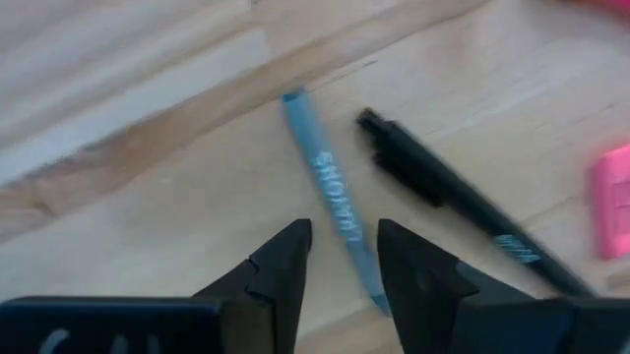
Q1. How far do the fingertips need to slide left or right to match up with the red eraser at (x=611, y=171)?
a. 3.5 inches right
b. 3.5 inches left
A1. a

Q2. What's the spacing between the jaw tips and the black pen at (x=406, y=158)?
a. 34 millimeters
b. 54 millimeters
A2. a

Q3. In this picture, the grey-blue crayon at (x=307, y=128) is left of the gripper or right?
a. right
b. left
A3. b

